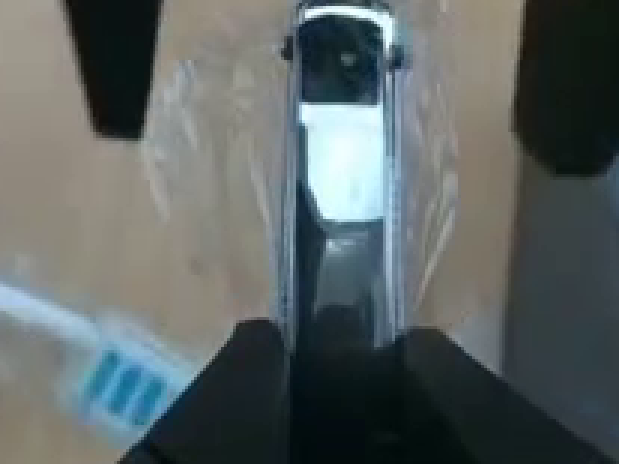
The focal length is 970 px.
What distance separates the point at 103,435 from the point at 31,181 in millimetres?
59

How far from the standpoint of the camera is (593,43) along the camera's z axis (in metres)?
0.081

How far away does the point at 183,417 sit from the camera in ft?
0.265

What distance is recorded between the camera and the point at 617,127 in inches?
3.23

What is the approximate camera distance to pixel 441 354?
0.321 feet

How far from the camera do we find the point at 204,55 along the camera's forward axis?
0.804 feet

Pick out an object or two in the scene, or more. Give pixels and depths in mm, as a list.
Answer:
- clipper [333,223]: 97 mm

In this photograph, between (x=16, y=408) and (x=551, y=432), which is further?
(x=16, y=408)

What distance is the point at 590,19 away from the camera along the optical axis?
0.081 m

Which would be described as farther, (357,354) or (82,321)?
(82,321)

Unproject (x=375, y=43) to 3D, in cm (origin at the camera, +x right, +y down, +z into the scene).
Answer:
(0.7, -1.9, 9.9)

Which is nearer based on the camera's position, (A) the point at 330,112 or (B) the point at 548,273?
(A) the point at 330,112

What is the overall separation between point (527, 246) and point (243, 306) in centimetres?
7.9

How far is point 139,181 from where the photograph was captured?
0.750 feet

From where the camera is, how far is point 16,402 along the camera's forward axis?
0.667ft

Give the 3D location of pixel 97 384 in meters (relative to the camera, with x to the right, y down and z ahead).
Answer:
(-0.044, 0.031, 0.201)

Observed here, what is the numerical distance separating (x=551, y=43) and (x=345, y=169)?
2.4 cm

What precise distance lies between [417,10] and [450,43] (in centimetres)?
1.3
